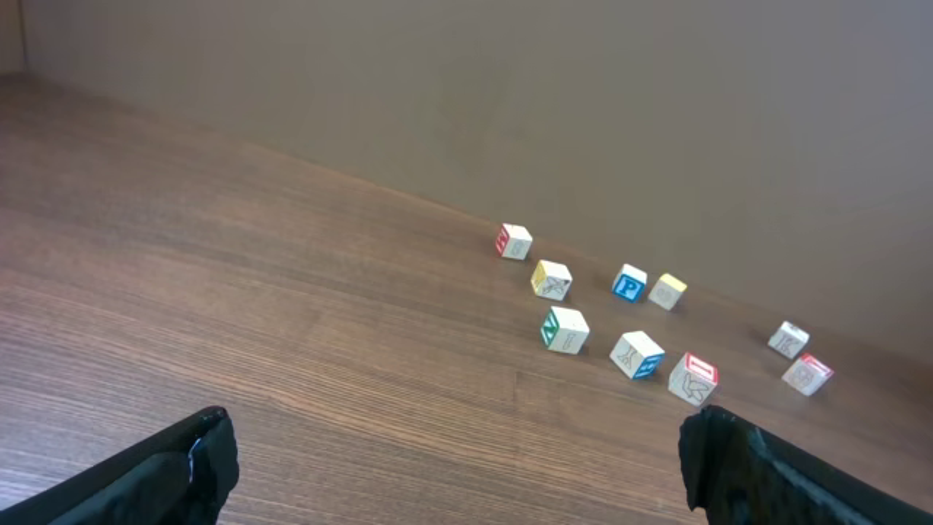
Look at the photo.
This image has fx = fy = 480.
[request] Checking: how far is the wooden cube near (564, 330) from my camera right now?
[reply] Around 42 cm.
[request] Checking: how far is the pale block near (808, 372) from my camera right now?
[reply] Around 51 cm.
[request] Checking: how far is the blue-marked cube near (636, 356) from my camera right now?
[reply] Around 43 cm.
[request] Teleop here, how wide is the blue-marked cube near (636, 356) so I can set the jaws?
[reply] Around 4 cm.
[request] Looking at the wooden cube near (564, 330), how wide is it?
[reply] Around 4 cm.
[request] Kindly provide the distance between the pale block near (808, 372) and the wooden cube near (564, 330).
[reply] Around 30 cm.
